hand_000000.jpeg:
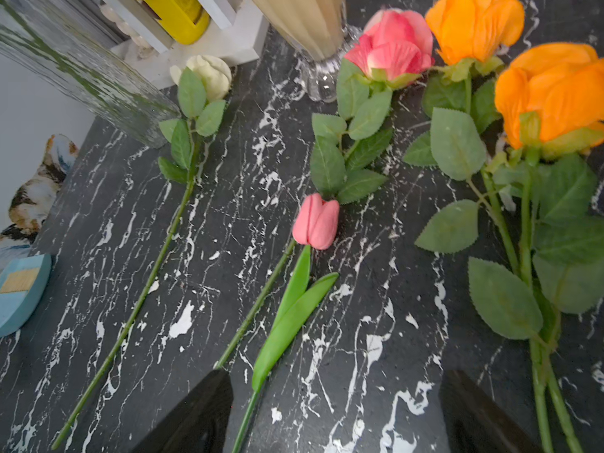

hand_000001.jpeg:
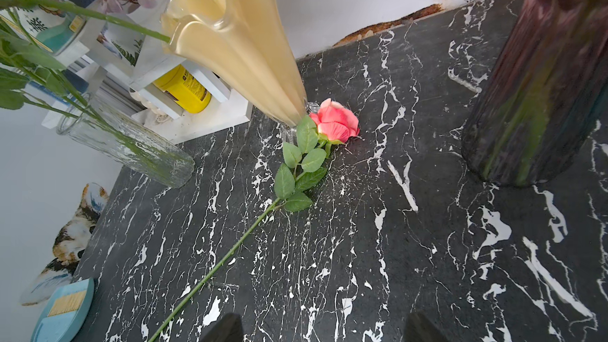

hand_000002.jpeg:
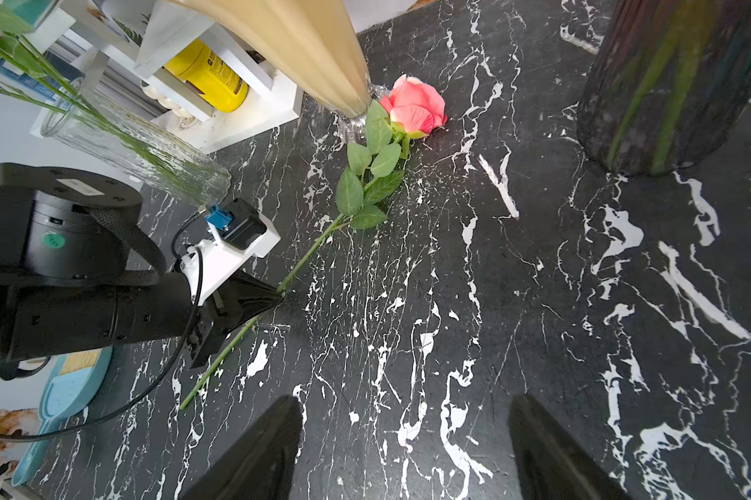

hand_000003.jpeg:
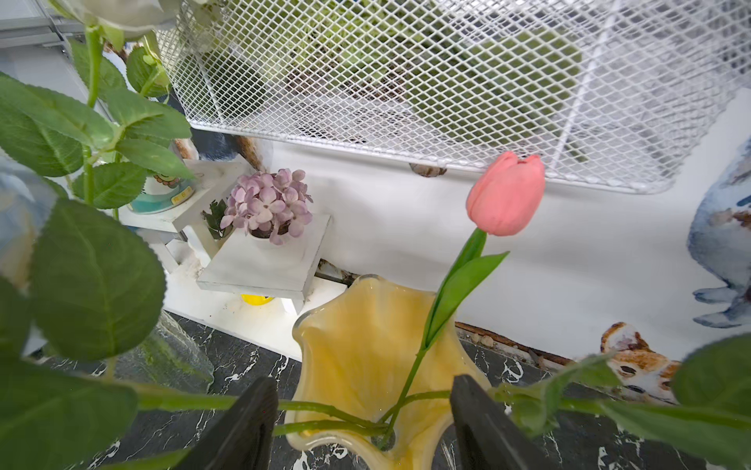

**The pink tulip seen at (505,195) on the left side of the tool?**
No

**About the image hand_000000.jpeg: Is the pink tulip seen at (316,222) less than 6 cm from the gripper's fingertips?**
No

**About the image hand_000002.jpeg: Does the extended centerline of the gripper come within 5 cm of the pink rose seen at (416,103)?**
No

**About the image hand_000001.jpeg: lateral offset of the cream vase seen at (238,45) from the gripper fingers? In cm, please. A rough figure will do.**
Left: 9 cm

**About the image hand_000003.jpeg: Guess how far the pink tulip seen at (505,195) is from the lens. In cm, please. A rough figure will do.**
13 cm

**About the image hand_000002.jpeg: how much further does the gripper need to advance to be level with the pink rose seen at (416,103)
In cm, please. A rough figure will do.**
29 cm

